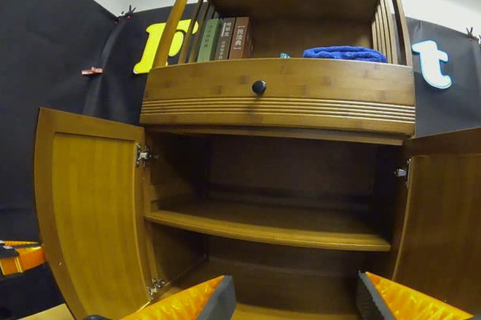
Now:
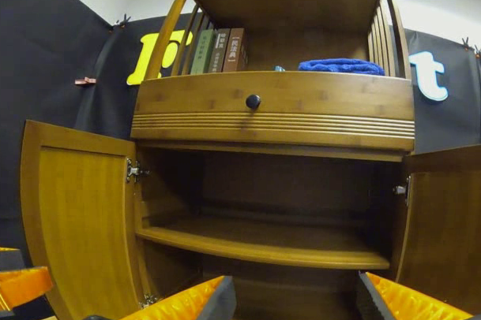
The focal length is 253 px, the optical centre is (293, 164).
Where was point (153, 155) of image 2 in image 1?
[162, 140]
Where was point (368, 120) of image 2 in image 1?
[370, 105]
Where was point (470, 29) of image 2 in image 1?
[475, 20]
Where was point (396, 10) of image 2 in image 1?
[398, 0]
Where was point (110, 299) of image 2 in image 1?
[119, 284]
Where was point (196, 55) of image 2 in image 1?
[202, 43]
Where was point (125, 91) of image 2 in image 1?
[132, 79]
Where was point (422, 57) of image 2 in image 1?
[425, 46]
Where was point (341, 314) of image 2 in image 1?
[344, 298]
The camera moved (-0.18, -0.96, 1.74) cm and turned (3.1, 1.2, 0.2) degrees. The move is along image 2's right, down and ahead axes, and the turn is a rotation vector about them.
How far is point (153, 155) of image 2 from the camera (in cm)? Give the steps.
Match in image 1: (162, 140)
Lens distortion: too large to triangulate
Depth: about 51.2 cm
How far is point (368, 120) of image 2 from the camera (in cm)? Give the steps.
Match in image 1: (370, 105)
Lens distortion: too large to triangulate
Depth: about 40.5 cm
